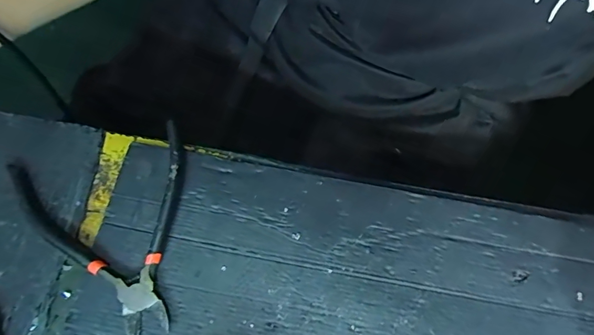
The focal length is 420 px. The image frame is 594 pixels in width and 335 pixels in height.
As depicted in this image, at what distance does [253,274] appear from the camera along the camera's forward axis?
29.5 centimetres

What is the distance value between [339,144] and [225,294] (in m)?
0.217

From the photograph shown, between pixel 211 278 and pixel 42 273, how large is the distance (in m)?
0.117

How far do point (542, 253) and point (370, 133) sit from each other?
19.0 centimetres

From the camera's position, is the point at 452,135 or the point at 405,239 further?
the point at 452,135

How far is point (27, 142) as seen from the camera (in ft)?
1.058

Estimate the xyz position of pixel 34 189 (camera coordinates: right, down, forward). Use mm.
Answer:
(-191, 16, 312)

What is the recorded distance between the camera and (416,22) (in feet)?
0.990

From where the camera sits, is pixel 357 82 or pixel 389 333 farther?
pixel 357 82

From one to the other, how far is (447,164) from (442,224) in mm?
132

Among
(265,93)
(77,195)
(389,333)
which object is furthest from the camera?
(265,93)

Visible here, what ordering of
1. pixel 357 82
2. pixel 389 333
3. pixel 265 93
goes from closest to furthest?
pixel 389 333 → pixel 357 82 → pixel 265 93

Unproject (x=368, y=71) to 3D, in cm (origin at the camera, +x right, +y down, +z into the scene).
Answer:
(6.5, -8.8, 38.5)

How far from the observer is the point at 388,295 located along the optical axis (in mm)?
288

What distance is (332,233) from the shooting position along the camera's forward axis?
0.302 metres

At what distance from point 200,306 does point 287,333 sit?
0.062 meters

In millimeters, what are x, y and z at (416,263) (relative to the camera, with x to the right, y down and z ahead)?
(85, 68, 295)

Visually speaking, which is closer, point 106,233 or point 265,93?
point 106,233

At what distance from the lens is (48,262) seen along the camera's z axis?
0.299 metres

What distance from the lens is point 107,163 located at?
1.053 feet

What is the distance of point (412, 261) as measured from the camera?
11.62 inches

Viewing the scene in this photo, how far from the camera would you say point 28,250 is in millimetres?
304

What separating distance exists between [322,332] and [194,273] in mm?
97
